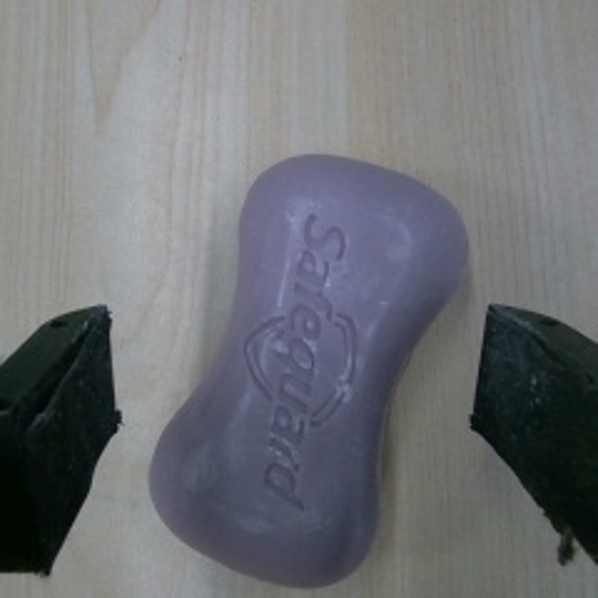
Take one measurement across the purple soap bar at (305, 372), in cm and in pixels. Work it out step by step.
Actual size ≈ 8.8 cm
Endpoints: (238, 568), (376, 167)
Size in pixels = √((376 − 238)² + (568 − 167)²) = 424 px
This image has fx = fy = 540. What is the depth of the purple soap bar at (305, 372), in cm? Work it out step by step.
Depth = focal length × actual size ÷ size in pixels = 540 × 8.8 ÷ 424 = 11.2 cm
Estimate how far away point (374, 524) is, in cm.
11.4
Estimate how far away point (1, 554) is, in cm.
7.0
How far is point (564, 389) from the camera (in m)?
0.076
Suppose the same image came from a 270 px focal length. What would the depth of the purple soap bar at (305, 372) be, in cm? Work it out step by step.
Depth = focal length × actual size ÷ size in pixels = 270 × 8.8 ÷ 424 = 5.6 cm
